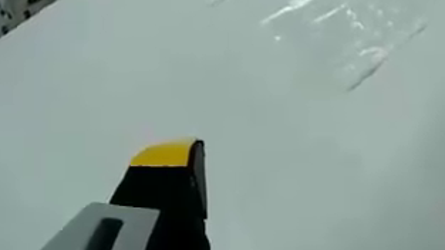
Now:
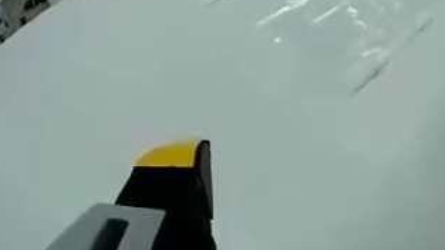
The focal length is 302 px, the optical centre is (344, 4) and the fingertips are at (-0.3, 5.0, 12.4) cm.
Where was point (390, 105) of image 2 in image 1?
[383, 103]
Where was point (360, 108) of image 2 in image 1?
[354, 105]
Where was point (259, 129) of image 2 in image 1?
[257, 123]
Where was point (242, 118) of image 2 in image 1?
[241, 112]
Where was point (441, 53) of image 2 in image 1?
[435, 55]
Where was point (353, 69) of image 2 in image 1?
[348, 67]
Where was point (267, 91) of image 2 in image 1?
[266, 87]
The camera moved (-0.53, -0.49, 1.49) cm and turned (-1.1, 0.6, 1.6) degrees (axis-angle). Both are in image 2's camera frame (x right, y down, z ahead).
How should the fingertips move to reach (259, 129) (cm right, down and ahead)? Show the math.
In image 1: (257, 123)
Lens distortion: too large to triangulate
Depth ~ 29.2 cm
Right of the camera ~ -9.0 cm
Down from the camera ~ 13.3 cm
Offset = (right, down, depth) - fingertips = (-9.0, 13.3, 29.2) - (-0.3, 5.0, 12.4) = (-8.7, 8.3, 16.8) cm
If I closed now, would that point be between the fingertips? no
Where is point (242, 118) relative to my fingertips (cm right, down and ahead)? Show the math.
In image 1: (241, 112)
Lens distortion: too large to triangulate
Depth ~ 30.6 cm
Right of the camera ~ -11.4 cm
Down from the camera ~ 12.7 cm
Offset = (right, down, depth) - fingertips = (-11.4, 12.7, 30.6) - (-0.3, 5.0, 12.4) = (-11.1, 7.7, 18.2) cm
If I closed now, would that point be between the fingertips? no
